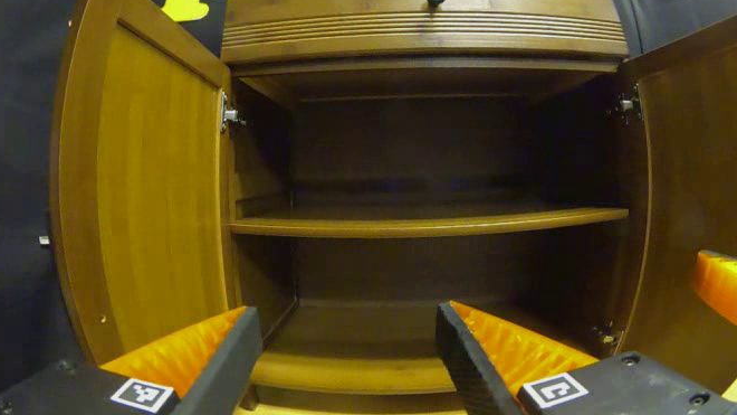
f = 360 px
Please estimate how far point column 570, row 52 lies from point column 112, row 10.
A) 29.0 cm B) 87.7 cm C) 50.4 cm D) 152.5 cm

C

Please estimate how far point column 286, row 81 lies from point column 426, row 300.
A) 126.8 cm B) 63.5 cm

B

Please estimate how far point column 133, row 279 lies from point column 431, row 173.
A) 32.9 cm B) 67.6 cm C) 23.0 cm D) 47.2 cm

B

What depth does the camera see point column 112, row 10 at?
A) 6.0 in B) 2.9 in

A

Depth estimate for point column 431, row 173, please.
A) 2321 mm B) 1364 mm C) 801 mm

C

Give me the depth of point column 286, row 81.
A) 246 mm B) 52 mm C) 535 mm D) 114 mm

C

